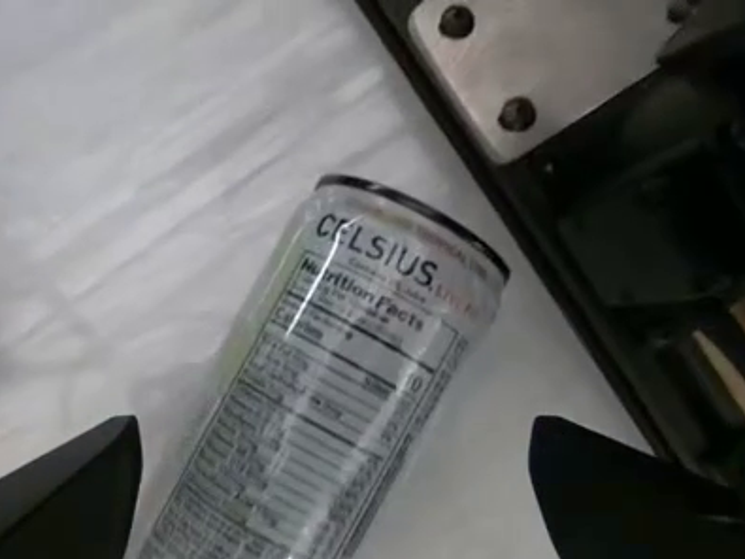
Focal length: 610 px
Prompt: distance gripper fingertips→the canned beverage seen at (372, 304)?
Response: 1.4in.

